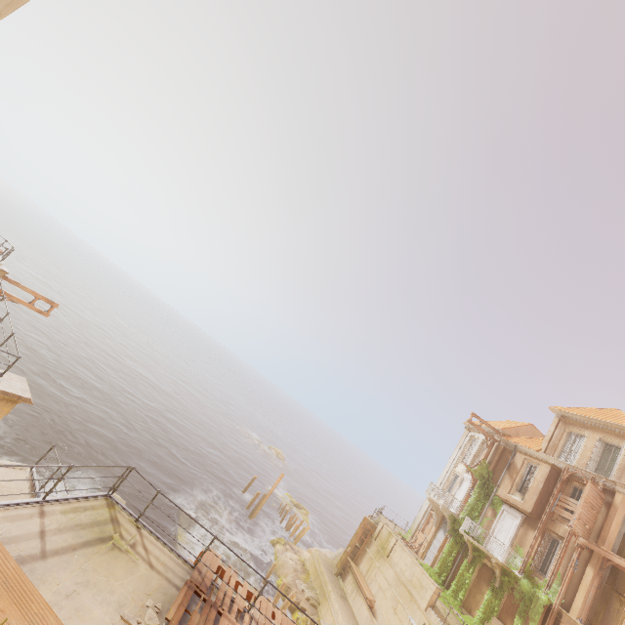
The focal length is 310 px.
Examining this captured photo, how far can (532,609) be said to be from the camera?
18969 mm

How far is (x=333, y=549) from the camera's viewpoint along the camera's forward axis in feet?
143

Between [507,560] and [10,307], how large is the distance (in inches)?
2422

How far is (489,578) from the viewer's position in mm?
22078

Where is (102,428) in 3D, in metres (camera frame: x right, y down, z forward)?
(-20.48, 11.26, 30.41)

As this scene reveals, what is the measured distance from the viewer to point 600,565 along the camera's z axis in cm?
1850

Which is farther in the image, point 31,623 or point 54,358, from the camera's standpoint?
point 54,358

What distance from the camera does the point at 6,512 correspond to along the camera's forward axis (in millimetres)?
6891

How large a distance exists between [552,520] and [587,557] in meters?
2.52

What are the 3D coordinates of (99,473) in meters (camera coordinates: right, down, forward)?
(-16.42, 12.36, 24.05)

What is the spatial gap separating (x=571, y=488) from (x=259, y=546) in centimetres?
2712

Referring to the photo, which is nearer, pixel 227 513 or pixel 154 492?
pixel 154 492

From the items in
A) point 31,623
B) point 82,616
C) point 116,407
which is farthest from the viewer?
point 116,407

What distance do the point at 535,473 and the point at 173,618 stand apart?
87.9ft

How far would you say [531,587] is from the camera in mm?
19656

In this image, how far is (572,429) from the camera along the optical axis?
24.3 m

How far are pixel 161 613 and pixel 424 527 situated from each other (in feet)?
97.3

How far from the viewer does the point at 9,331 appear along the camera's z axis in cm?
3566

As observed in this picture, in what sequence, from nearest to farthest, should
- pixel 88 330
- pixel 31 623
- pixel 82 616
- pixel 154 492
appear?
pixel 31 623, pixel 82 616, pixel 154 492, pixel 88 330

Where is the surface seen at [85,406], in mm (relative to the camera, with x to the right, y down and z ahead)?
(-23239, 9645, 31984)

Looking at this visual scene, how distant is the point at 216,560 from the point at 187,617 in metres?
2.56

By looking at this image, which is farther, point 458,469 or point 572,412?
point 458,469

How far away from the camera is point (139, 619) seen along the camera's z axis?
665 centimetres
